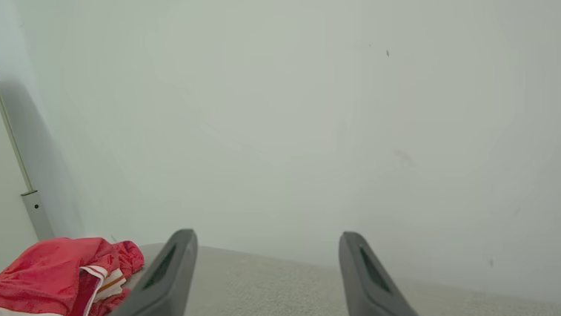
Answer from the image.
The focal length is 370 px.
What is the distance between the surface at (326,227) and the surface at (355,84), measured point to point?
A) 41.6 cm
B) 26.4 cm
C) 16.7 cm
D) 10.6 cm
B
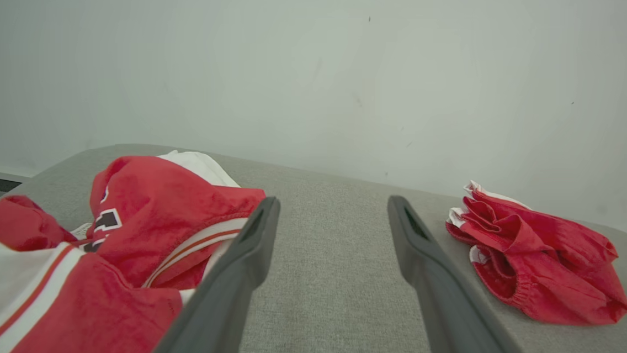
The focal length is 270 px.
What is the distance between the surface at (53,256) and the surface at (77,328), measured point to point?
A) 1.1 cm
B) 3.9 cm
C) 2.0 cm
B
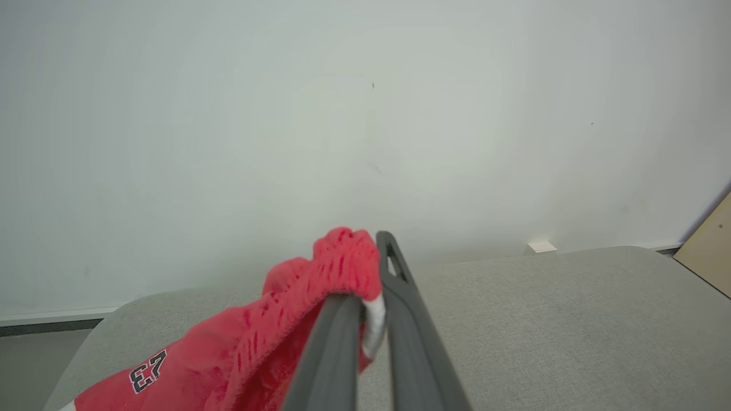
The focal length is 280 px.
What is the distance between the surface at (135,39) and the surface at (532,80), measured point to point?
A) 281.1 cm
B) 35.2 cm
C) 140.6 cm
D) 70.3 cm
D
